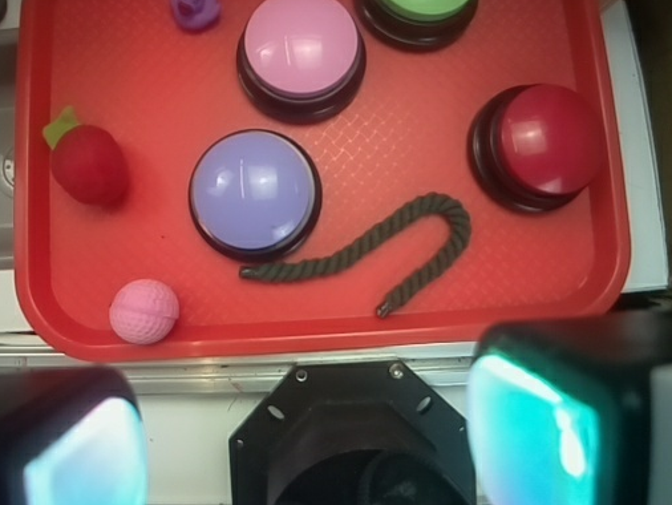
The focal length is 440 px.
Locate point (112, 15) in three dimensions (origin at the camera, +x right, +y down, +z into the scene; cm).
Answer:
(-16.6, -17.7, 30.3)

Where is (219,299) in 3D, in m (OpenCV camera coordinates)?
(-0.080, 0.033, 0.302)

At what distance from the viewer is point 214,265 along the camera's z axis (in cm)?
30.2

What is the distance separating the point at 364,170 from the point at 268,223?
0.081m

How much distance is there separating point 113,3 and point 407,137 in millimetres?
242

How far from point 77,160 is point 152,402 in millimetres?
169

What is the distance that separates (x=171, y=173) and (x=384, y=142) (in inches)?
6.04

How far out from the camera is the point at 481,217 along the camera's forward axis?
1.046 feet

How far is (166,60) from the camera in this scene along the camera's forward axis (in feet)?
0.997

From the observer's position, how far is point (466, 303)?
31.6 centimetres

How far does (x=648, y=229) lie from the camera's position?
0.339 m

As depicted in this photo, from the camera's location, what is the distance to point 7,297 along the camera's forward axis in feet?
0.953

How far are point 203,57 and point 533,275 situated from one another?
0.939ft

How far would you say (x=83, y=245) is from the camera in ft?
0.969

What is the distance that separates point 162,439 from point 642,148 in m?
0.423

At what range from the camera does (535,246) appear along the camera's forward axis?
0.321 meters

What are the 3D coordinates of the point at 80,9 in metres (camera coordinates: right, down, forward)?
(-0.192, -0.182, 0.301)

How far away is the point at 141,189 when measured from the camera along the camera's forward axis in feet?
0.984
